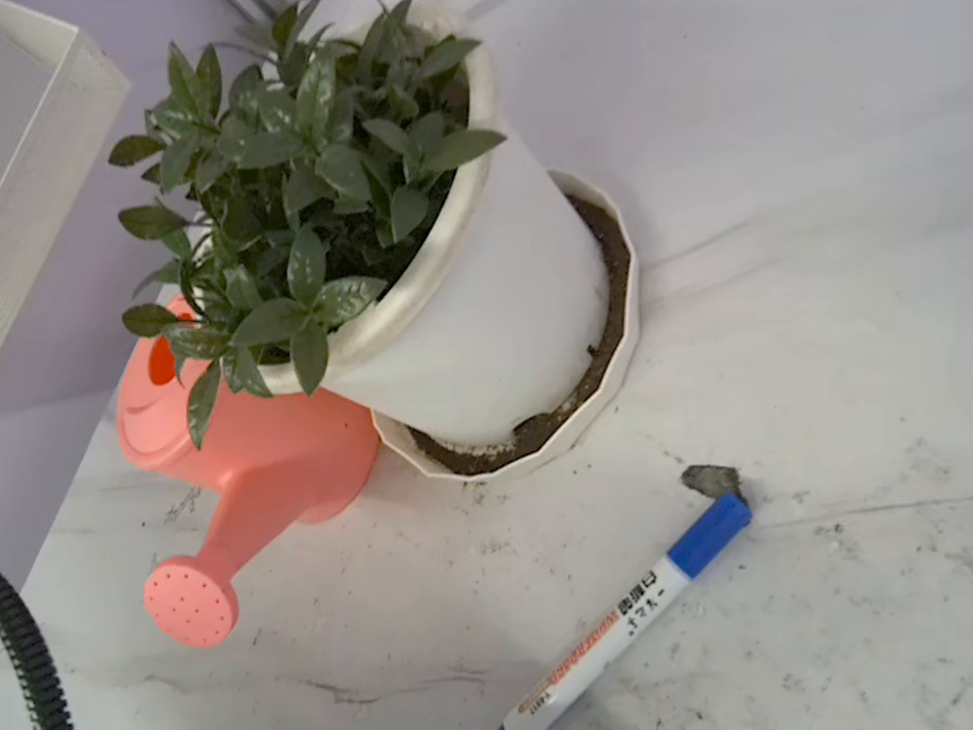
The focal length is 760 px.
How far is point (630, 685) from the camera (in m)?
0.310
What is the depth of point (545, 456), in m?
0.358
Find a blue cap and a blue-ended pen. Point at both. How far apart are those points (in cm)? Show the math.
Blue cap: pixel (728, 516), depth ~ 29.6 cm
Blue-ended pen: pixel (668, 577), depth ~ 30.2 cm
Offset across the image ~ 3.2 cm
Depth offset = 30.2 - 29.6 = 0.6 cm
Distance = sqrt(offset across the image**2 + depth offset**2) = sqrt(3.2**2 + 0.6**2) = 3.3 cm
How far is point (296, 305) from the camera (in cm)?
24.9
